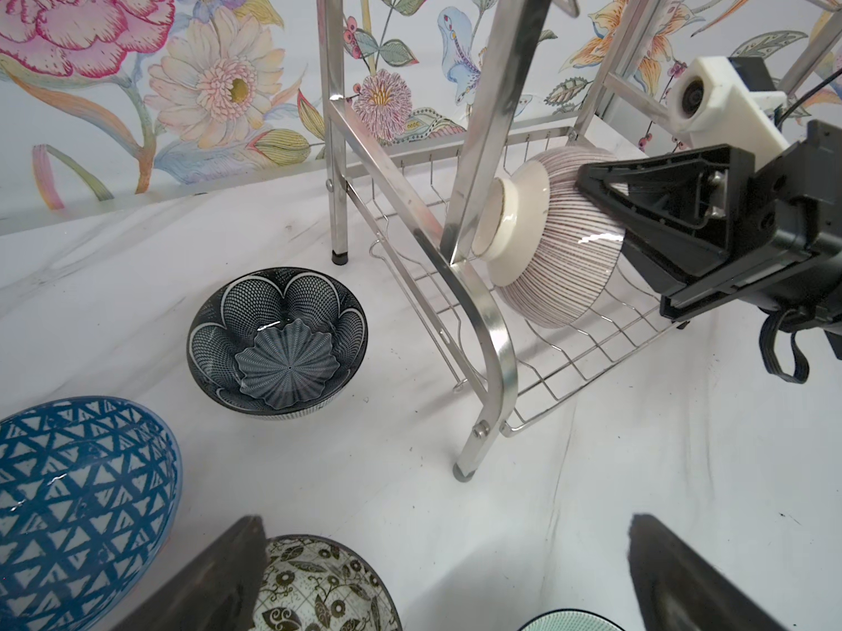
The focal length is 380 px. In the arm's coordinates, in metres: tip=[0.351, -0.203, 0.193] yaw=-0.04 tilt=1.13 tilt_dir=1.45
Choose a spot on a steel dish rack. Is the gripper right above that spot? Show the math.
Steel dish rack: at (499, 342)
Spot straight below the gripper: (394, 598)
Offset right in the picture ~ 0.034 m
Offset up in the picture ~ 0.089 m
Picture right, in the arm's axes = (cos(yaw), sin(yaw)) = (cos(-0.04), sin(-0.04)) = (0.999, -0.040)
Picture up, in the arm's axes = (-sin(yaw), cos(yaw)) = (0.040, 0.999)
Move = offset right * picture right + offset up * picture up = 0.034 * (0.999, -0.040) + 0.089 * (0.040, 0.999) = (0.038, 0.088) m
Goal = tip + move = (0.351, -0.203) + (0.038, 0.088) = (0.389, -0.115) m
Distance to move = sqrt(0.038**2 + 0.088**2) = 0.096 m
Lined up (within 0.02 m)? 0.096 >= 0.02, so no
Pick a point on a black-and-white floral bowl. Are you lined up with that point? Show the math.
Black-and-white floral bowl: at (276, 344)
Spot straight below the gripper: (394, 598)
Offset right in the picture ~ -0.107 m
Offset up in the picture ~ 0.156 m
Picture right, in the arm's axes = (cos(yaw), sin(yaw)) = (cos(-0.04), sin(-0.04)) = (0.999, -0.040)
Picture up, in the arm's axes = (-sin(yaw), cos(yaw)) = (0.040, 0.999)
Move = offset right * picture right + offset up * picture up = -0.107 * (0.999, -0.040) + 0.156 * (0.040, 0.999) = (-0.101, 0.160) m
Goal = tip + move = (0.351, -0.203) + (-0.101, 0.160) = (0.250, -0.043) m
Distance to move = sqrt((-0.101)**2 + 0.160**2) = 0.189 m
Lined up (within 0.02 m)? 0.189 >= 0.02, so no
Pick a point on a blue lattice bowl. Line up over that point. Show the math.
Blue lattice bowl: at (49, 503)
Spot straight below the gripper: (394, 598)
Offset right in the picture ~ -0.205 m
Offset up in the picture ~ 0.041 m
Picture right, in the arm's axes = (cos(yaw), sin(yaw)) = (cos(-0.04), sin(-0.04)) = (0.999, -0.040)
Picture up, in the arm's axes = (-sin(yaw), cos(yaw)) = (0.040, 0.999)
Move = offset right * picture right + offset up * picture up = -0.205 * (0.999, -0.040) + 0.041 * (0.040, 0.999) = (-0.203, 0.049) m
Goal = tip + move = (0.351, -0.203) + (-0.203, 0.049) = (0.148, -0.154) m
Distance to move = sqrt((-0.203)**2 + 0.049**2) = 0.209 m
Lined up already (within 0.02 m)? 0.209 >= 0.02, so no
